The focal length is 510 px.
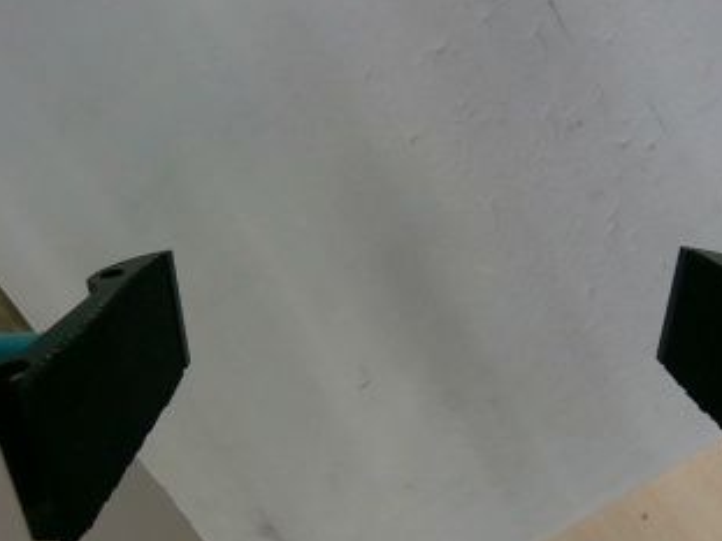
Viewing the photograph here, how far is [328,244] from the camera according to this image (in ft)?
0.650

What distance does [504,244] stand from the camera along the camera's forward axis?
196mm

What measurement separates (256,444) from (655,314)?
0.171m

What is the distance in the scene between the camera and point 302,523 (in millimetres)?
218

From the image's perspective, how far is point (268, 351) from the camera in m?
0.206

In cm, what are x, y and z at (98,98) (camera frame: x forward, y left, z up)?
(19.2, 10.0, 6.5)

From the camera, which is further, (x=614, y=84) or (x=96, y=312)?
(x=614, y=84)

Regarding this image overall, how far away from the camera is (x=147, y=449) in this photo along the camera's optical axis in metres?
0.214

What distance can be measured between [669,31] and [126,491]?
0.929 ft

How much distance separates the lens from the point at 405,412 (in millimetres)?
208

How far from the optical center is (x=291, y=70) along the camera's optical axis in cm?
18.8

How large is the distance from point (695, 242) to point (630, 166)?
4.0 cm

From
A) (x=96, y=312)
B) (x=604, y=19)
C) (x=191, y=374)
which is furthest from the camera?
(x=191, y=374)

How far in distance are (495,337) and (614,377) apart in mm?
52

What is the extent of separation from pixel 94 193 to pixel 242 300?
0.232 feet

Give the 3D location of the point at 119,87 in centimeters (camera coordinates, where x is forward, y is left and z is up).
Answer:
(19.1, 9.1, 6.9)

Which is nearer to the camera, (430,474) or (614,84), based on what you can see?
(614,84)

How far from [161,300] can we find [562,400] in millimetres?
170

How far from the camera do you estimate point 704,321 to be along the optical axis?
0.089 m

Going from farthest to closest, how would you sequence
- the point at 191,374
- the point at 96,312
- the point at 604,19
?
the point at 191,374 > the point at 604,19 > the point at 96,312

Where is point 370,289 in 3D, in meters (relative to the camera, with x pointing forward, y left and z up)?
(0.200, -0.004, -0.007)

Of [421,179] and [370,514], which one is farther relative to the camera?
[370,514]

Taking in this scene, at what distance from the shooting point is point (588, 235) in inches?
7.65
